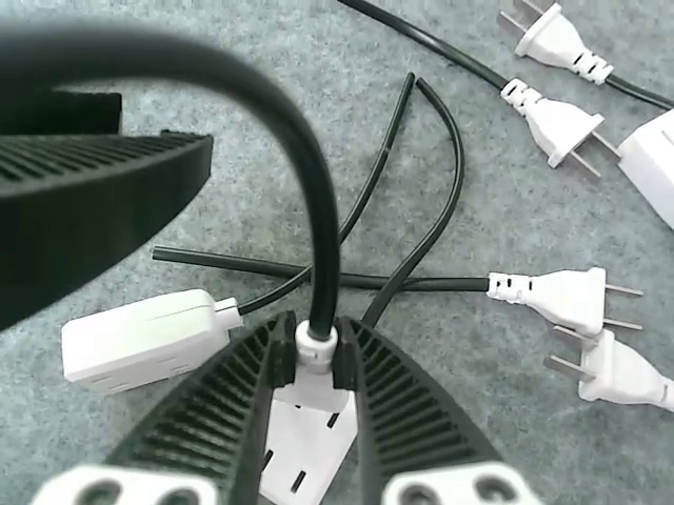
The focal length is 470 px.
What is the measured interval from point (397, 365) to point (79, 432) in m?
0.14

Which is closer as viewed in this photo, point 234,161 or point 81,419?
point 81,419

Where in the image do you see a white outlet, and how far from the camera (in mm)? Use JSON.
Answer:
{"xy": [306, 447], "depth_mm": 149}

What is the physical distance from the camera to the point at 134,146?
9.4 centimetres

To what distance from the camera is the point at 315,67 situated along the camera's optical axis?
0.714 feet

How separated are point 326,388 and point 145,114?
159 millimetres

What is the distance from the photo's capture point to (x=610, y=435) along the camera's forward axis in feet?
0.54

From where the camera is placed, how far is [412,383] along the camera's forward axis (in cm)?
9.9

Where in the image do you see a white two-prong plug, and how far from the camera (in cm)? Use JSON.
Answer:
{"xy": [315, 370], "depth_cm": 11.9}

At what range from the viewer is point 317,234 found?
0.09 metres

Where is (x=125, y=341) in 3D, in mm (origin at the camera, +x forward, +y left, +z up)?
(152, 71, -28)

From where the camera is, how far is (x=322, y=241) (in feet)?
0.31

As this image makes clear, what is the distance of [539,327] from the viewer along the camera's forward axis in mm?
176

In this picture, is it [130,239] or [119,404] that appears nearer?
[130,239]

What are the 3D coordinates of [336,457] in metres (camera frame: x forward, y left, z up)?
(0.147, 0.004, -0.063)

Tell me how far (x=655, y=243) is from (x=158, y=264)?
195 mm

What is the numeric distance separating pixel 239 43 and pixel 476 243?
0.472 ft

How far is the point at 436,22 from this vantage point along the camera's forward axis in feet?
0.73

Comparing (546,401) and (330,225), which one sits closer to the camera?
(330,225)
